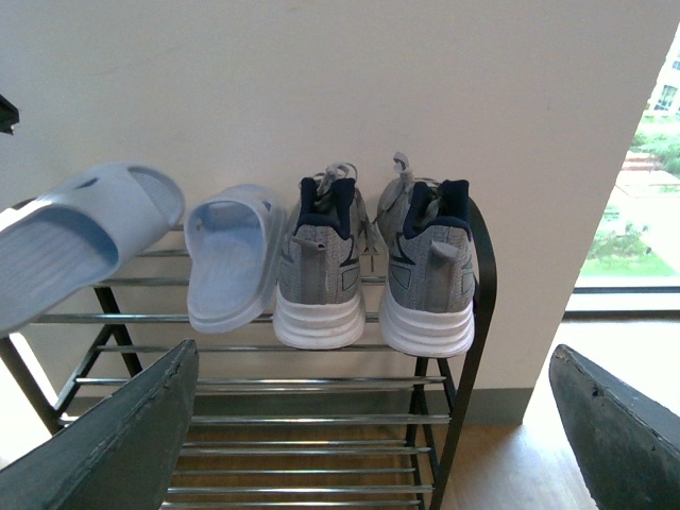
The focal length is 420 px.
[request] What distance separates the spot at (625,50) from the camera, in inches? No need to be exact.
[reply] I'd say 19 inches.
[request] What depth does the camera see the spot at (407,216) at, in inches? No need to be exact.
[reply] It's roughly 13 inches from the lens.
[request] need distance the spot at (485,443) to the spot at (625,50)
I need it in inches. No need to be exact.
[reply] ~30 inches
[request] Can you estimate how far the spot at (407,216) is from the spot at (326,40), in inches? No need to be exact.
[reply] Approximately 10 inches.
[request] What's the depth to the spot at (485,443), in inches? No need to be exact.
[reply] That's 35 inches.
